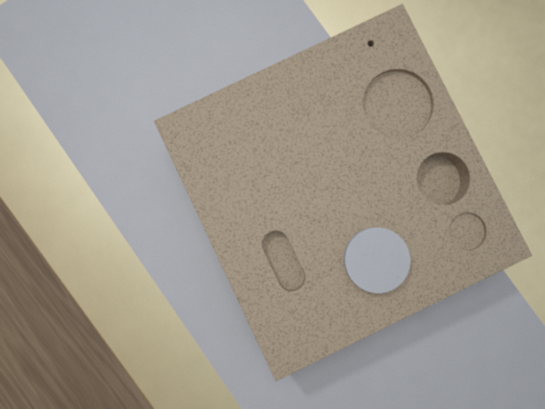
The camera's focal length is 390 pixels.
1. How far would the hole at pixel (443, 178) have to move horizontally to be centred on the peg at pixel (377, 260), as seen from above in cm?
About 8 cm.
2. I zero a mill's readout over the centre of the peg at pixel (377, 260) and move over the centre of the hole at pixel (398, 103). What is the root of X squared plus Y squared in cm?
About 11 cm.
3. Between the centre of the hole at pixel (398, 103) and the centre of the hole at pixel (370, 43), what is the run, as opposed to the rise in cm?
About 5 cm.
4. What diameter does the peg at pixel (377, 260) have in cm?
About 4 cm.
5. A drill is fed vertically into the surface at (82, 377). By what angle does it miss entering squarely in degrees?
About 90°.
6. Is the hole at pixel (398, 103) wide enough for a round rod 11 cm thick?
No.
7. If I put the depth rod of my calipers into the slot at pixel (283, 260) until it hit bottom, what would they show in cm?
About 1 cm.
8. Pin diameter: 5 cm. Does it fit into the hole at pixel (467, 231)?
No.
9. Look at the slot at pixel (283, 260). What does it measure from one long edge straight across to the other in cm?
About 2 cm.
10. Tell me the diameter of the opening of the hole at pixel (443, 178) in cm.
About 4 cm.
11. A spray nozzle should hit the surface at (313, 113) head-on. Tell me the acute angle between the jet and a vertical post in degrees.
About 0°.
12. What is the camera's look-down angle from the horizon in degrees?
About 87°.
